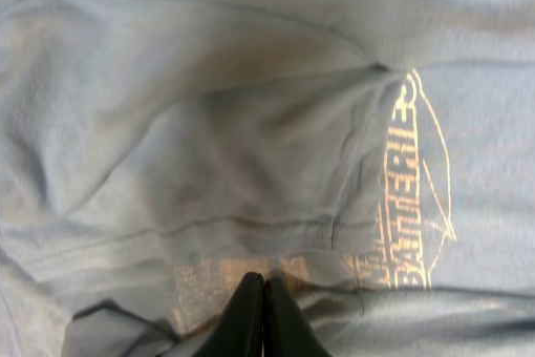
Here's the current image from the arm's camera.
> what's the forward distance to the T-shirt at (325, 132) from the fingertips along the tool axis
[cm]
6.4 cm
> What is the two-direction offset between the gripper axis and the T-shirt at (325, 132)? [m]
0.026 m to the right and 0.023 m up
